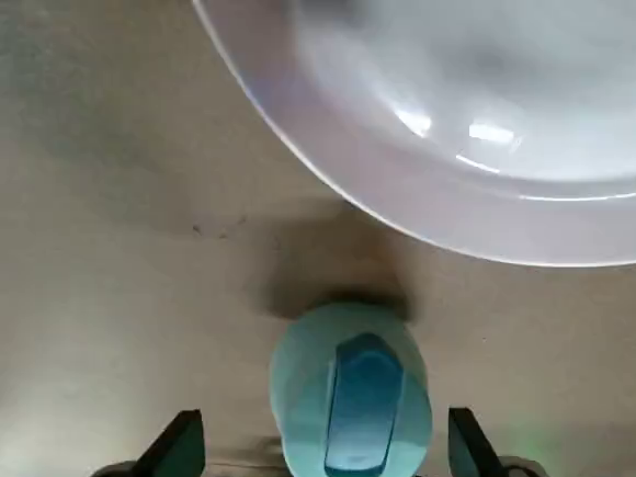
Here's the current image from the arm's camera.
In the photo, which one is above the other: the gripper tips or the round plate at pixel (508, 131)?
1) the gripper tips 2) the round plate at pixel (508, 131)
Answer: 2) the round plate at pixel (508, 131)
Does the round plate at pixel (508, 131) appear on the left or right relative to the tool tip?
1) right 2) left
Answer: 1) right
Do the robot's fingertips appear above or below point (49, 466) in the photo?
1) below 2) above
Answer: 2) above
